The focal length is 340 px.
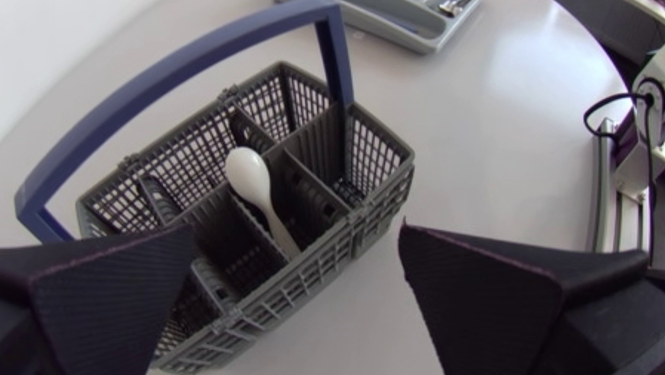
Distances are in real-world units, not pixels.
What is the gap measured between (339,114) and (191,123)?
0.397 feet

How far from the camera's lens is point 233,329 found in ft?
0.619

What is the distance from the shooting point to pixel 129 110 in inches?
4.88

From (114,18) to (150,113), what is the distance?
1.158ft

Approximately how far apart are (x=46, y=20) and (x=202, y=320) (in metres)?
0.618

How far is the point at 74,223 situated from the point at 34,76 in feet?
1.246

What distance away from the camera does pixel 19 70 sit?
399 mm

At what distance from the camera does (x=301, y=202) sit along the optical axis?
0.257 m

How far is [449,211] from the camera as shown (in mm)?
329

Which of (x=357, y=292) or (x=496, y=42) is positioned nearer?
(x=357, y=292)

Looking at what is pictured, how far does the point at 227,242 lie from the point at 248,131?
0.308 feet

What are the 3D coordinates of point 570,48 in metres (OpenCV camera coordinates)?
(0.456, -0.236, 0.471)

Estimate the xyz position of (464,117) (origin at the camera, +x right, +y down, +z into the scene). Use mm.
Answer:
(167, -82, 392)

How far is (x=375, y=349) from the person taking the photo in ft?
0.872

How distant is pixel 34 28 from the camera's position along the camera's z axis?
1.277 feet

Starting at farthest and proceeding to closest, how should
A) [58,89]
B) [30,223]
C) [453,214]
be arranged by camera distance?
[58,89] > [453,214] > [30,223]

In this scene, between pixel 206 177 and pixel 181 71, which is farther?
pixel 206 177

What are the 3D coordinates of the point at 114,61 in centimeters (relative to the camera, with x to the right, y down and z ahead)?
(-40.3, -22.6, 49.6)

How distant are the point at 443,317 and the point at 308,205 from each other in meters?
0.174

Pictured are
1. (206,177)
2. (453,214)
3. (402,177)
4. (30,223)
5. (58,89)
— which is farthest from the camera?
(58,89)

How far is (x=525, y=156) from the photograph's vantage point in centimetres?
35.8

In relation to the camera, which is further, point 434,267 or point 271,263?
point 271,263

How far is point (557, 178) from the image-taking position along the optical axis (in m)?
0.340
